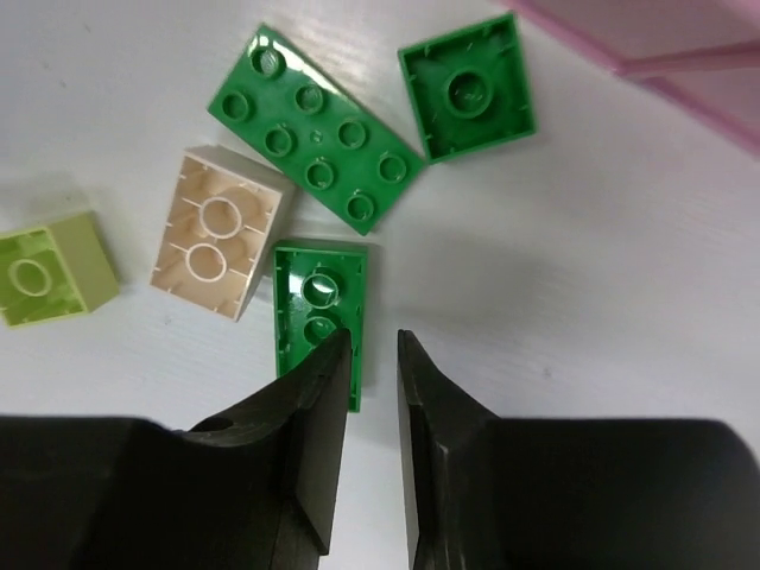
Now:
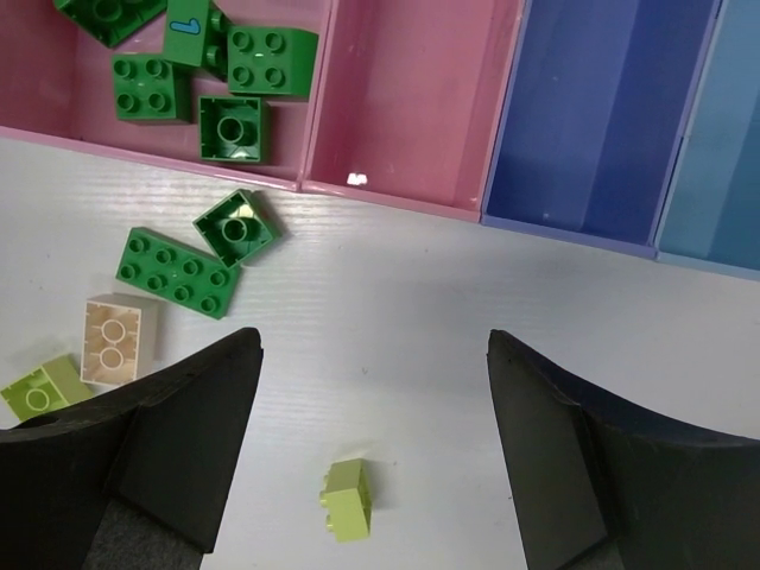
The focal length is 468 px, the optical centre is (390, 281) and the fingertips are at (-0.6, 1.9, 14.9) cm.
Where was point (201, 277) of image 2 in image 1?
[362, 156]
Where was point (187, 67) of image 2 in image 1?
out of view
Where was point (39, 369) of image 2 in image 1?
[42, 231]
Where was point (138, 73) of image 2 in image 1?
out of view
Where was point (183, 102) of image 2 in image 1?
out of view
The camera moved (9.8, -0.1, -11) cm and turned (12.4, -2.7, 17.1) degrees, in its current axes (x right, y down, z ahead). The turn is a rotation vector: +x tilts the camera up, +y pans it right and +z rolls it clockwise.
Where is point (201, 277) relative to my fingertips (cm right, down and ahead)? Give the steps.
Same point in image 1: (362, 156)
Lens distortion: small
Without the rotation = (362, 156) rotated by (-12.4, 2.7, -17.1) degrees = (365, 269)
Shift in x = 365 − 201 = 164 px
Pixels from centre = 365 − 390 = -25 px
Depth = (focal length × move right − pixels from centre × move ahead) / shift = (468 × 9.8 − (-25) × (-11)) / 164 = (4586.4 − 275) / 164 = 4311.4 / 164 = 26.3 cm
Right of the camera = (x − centre x) × depth / focal length = (201 − 390) × 26.3 / 468 = -10.6 cm
Down from the camera = (y − centre y) × depth / focal length = (277 − 281) × 26.3 / 468 = -0.2 cm
From the fingertips = (right, down, depth) − fingertips = (-10.6, -0.2, 26.3) − (-0.6, 1.9, 14.9) = (-10.0, -2.1, 11.4) cm
Between the fingers? no
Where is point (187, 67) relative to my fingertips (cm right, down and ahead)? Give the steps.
Same point in image 1: out of view, so can't triangulate
Estimated depth ≈ 22.7 cm
Right of the camera ≈ -10.0 cm
Down from the camera ≈ -10.5 cm
From the fingertips = (right, down, depth) − fingertips = (-10.0, -10.5, 22.7) − (-0.6, 1.9, 14.9) = (-9.4, -12.4, 7.8) cm
Between the fingers? no
